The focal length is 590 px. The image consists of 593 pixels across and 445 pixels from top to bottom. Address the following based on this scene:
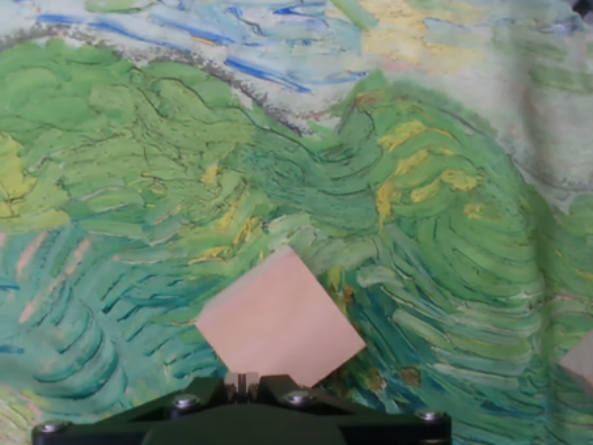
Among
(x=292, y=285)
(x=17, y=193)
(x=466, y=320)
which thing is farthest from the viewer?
(x=466, y=320)

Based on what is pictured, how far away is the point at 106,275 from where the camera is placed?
1.103 feet

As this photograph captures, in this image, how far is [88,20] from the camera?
0.330 metres

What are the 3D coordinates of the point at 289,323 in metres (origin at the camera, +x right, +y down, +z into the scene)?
(-0.003, 0.049, 0.287)

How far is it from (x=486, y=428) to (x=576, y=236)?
12.3cm

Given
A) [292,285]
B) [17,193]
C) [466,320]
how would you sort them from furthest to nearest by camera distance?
1. [466,320]
2. [17,193]
3. [292,285]

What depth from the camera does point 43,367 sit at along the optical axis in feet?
1.093

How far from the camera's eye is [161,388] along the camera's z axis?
0.337 metres

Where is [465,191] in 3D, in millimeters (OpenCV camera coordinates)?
(97, -18, 351)

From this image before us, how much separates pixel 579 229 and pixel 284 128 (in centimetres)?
18.0

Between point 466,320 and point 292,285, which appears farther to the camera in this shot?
point 466,320

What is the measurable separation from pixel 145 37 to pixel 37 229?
0.417ft

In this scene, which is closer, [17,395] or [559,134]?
[17,395]

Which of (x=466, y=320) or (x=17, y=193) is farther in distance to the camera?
(x=466, y=320)

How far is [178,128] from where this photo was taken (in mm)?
337

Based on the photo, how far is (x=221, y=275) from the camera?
1.122 feet

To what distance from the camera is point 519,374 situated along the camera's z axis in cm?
34.9

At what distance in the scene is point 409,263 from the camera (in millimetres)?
350

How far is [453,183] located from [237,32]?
0.500 feet

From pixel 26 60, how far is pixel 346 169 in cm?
19.3

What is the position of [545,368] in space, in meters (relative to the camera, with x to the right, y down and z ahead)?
(0.142, 0.083, 0.351)

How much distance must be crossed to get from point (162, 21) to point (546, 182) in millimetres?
239

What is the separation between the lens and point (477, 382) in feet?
1.162
